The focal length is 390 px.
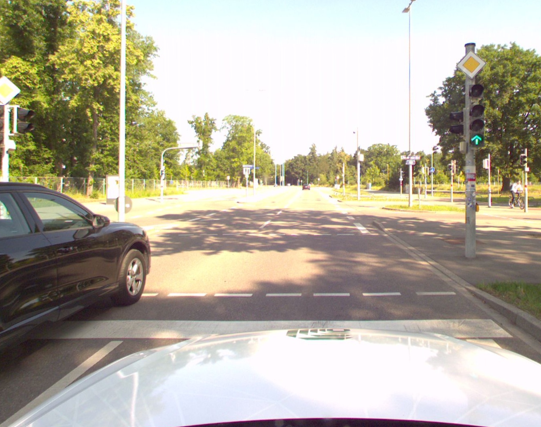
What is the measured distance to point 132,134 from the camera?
2215 inches

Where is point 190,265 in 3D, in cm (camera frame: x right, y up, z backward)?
(-146, -94, -775)

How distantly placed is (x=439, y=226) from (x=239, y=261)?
7.98m

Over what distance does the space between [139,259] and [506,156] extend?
54684 mm

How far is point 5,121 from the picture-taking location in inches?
1398

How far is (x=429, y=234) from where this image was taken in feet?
35.5

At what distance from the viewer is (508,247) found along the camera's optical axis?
8.41 meters

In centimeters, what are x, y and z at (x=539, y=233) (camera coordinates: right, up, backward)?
(764, -58, -1045)

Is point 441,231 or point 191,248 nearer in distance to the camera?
point 191,248

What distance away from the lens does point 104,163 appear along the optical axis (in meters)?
47.2

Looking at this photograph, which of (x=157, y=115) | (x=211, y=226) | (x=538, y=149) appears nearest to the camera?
(x=211, y=226)

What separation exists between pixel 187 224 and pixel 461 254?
34.9 ft

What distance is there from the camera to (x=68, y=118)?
42.0 meters

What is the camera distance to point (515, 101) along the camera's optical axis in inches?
1639

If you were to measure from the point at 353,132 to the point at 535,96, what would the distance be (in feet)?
81.5

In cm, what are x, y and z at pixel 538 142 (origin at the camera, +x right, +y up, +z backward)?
(3289, 855, -4422)

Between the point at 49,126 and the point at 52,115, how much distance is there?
1058 mm

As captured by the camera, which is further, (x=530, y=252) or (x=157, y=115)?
(x=157, y=115)

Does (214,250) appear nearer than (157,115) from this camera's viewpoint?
Yes

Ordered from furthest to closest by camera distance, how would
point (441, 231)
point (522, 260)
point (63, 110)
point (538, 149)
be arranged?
point (538, 149), point (63, 110), point (441, 231), point (522, 260)

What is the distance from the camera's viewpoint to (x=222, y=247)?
9.71 meters

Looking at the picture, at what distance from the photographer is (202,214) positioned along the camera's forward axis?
21.5 meters

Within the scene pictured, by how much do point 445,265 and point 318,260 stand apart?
7.85 ft
